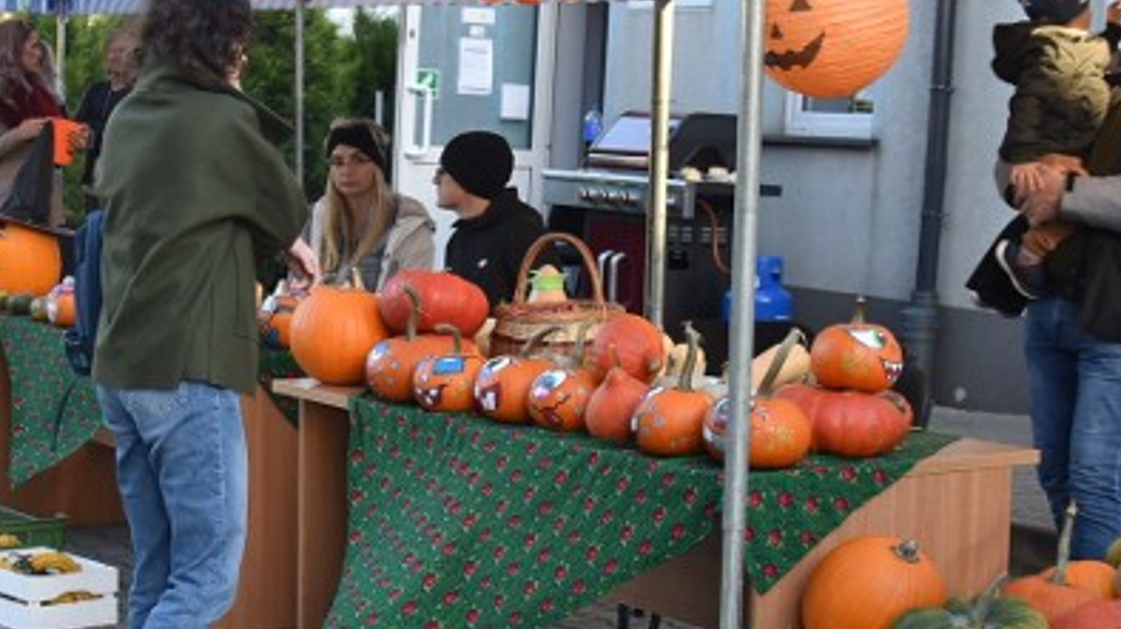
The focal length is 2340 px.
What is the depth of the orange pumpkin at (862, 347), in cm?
565.6
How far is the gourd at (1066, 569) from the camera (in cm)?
540.0
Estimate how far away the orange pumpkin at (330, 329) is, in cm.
664.8
